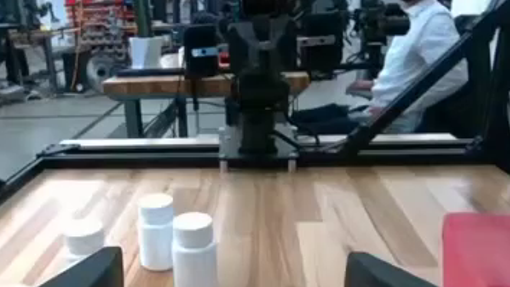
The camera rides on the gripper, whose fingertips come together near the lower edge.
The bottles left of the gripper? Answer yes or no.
yes
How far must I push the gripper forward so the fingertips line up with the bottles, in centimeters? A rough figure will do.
approximately 27cm
